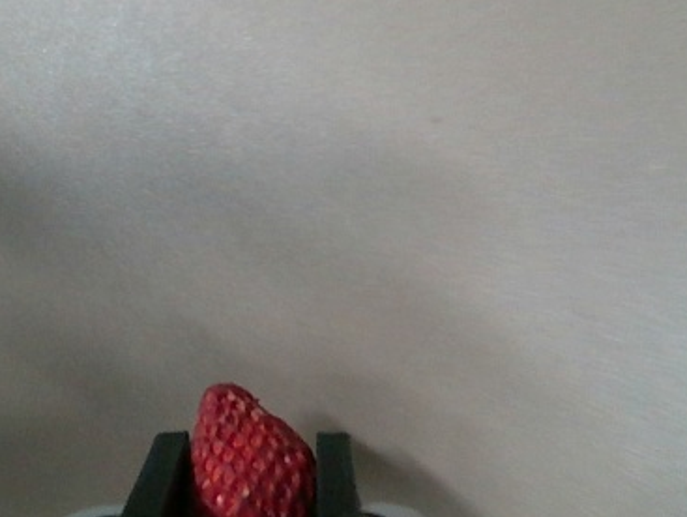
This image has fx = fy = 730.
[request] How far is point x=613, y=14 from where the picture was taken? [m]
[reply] 0.174 m.
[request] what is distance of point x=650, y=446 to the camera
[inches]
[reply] 6.8 in.
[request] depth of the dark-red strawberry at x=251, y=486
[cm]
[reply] 13.8 cm.
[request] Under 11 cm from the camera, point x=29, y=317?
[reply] No.
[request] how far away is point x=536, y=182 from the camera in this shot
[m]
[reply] 0.176 m.
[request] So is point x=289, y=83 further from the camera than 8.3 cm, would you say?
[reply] Yes.
